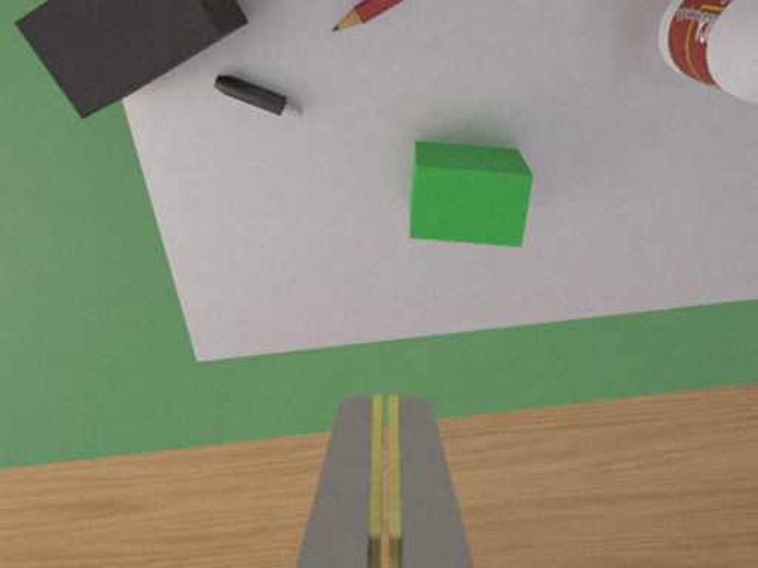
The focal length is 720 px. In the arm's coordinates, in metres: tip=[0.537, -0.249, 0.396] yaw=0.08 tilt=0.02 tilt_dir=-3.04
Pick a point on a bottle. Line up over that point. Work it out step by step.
Bottle: pixel (714, 43)
Going straight down, the gripper lands at: (399, 72)
Gap right in the picture ≈ 0.142 m
Gap up in the picture ≈ 0.024 m
Picture right, in the arm's axes = (cos(yaw), sin(yaw)) = (cos(0.08), sin(0.08)) = (0.997, 0.080)
Picture up, in the arm's axes = (-sin(yaw), cos(yaw)) = (-0.080, 0.997)
Move = gap right * picture right + gap up * picture up = 0.142 * (0.997, 0.080) + 0.024 * (-0.080, 0.997) = (0.140, 0.035) m
New position = tip + move = (0.537, -0.249) + (0.140, 0.035) = (0.677, -0.214) m
Length of the move = sqrt(0.140^2 + 0.035^2) = 0.144 m
Lined up to begin with (within 0.02 m)? 0.144 >= 0.02, so no
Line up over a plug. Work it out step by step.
Plug: pixel (255, 95)
Going straight down, the gripper lands at: (399, 72)
Gap right in the picture ≈ -0.081 m
Gap up in the picture ≈ -0.012 m
Picture right, in the arm's axes = (cos(yaw), sin(yaw)) = (cos(0.08), sin(0.08)) = (0.997, 0.080)
Picture up, in the arm's axes = (-sin(yaw), cos(yaw)) = (-0.080, 0.997)
Move = gap right * picture right + gap up * picture up = -0.081 * (0.997, 0.080) + (-0.012) * (-0.080, 0.997) = (-0.080, -0.018) m
New position = tip + move = (0.537, -0.249) + (-0.080, -0.018) = (0.457, -0.267) m
Length of the move = sqrt((-0.080)^2 + (-0.018)^2) = 0.082 m
Lined up to begin with (within 0.02 m)? 0.082 >= 0.02, so no
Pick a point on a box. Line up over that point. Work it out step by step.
Box: pixel (122, 42)
Going straight down, the gripper lands at: (399, 72)
Gap right in the picture ≈ -0.132 m
Gap up in the picture ≈ 0.024 m
Picture right, in the arm's axes = (cos(yaw), sin(yaw)) = (cos(0.08), sin(0.08)) = (0.997, 0.080)
Picture up, in the arm's axes = (-sin(yaw), cos(yaw)) = (-0.080, 0.997)
Move = gap right * picture right + gap up * picture up = -0.132 * (0.997, 0.080) + 0.024 * (-0.080, 0.997) = (-0.134, 0.013) m
New position = tip + move = (0.537, -0.249) + (-0.134, 0.013) = (0.403, -0.236) m
Length of the move = sqrt((-0.134)^2 + 0.013^2) = 0.135 m
Lined up to begin with (within 0.02 m)? 0.135 >= 0.02, so no
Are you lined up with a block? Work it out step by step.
Block: pixel (468, 194)
Going straight down, the gripper lands at: (399, 72)
Gap right in the picture ≈ 0.037 m
Gap up in the picture ≈ -0.054 m
Picture right, in the arm's axes = (cos(yaw), sin(yaw)) = (cos(0.08), sin(0.08)) = (0.997, 0.080)
Picture up, in the arm's axes = (-sin(yaw), cos(yaw)) = (-0.080, 0.997)
Move = gap right * picture right + gap up * picture up = 0.037 * (0.997, 0.080) + (-0.054) * (-0.080, 0.997) = (0.041, -0.051) m
New position = tip + move = (0.537, -0.249) + (0.041, -0.051) = (0.578, -0.300) m
Length of the move = sqrt(0.041^2 + (-0.051)^2) = 0.065 m
Lined up (within 0.02 m)? 0.065 >= 0.02, so no
